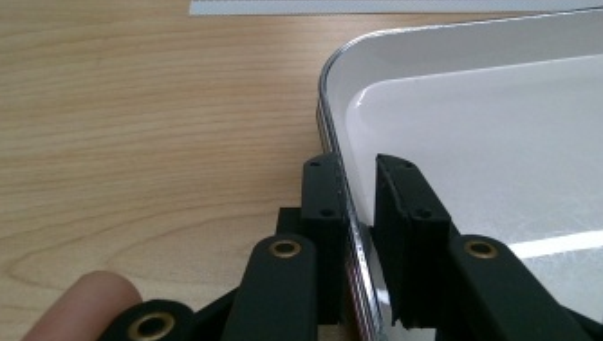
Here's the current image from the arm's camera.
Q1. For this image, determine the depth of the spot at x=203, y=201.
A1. 134 millimeters

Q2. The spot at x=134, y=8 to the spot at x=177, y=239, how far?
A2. 142 millimeters

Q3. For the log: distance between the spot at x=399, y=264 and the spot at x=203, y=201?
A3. 79 millimeters

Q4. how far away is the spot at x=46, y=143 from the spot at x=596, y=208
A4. 196 millimeters

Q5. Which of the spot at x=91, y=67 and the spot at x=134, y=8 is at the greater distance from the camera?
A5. The spot at x=134, y=8

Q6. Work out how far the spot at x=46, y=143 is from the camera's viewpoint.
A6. 149 millimeters

